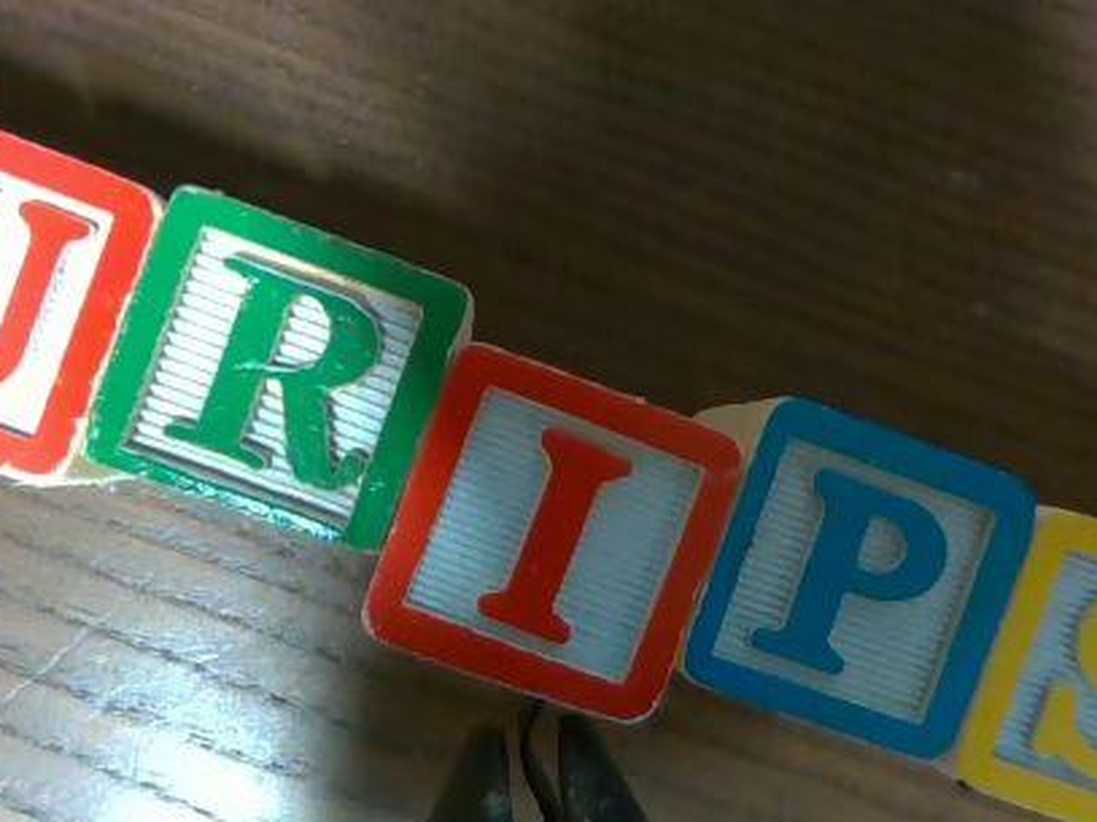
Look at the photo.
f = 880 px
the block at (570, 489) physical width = 0.03m.
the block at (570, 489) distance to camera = 0.08m.
